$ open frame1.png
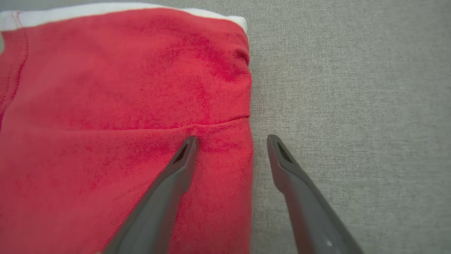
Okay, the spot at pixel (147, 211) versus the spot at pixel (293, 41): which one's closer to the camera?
spot at pixel (147, 211)
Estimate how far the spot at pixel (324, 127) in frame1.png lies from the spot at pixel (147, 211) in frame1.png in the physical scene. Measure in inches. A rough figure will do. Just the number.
5
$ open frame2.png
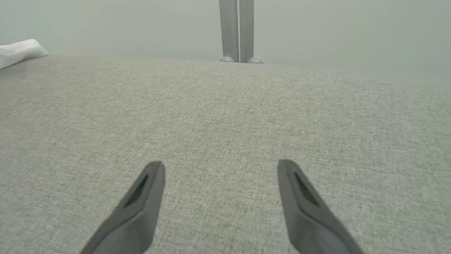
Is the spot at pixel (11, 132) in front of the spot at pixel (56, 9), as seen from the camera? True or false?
true
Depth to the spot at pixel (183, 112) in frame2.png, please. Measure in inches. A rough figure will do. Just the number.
9
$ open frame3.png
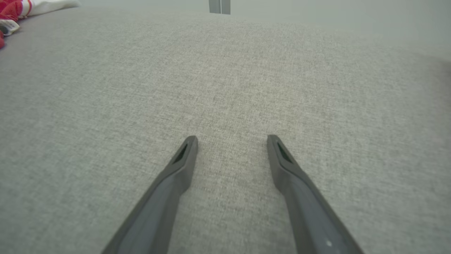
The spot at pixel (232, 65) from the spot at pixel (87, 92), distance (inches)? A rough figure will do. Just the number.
5
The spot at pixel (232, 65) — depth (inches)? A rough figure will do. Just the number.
6
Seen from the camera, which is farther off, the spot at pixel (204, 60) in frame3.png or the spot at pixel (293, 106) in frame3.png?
spot at pixel (204, 60) in frame3.png
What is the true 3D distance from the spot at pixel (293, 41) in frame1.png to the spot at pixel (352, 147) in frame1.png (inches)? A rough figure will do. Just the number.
4
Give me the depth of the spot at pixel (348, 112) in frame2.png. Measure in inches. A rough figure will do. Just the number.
9
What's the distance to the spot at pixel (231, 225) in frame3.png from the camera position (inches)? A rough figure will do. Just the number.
3
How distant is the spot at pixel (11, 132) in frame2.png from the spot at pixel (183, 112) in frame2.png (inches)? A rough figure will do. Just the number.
6
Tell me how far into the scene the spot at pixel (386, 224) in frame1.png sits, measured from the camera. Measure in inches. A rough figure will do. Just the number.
4
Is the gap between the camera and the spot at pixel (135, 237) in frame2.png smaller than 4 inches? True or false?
true
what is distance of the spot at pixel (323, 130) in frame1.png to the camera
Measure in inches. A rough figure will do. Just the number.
5
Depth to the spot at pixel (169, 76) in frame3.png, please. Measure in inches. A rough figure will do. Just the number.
6
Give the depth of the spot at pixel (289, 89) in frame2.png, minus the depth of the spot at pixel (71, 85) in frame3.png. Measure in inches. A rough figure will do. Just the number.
5
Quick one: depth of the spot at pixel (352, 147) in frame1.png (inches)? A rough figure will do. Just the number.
4
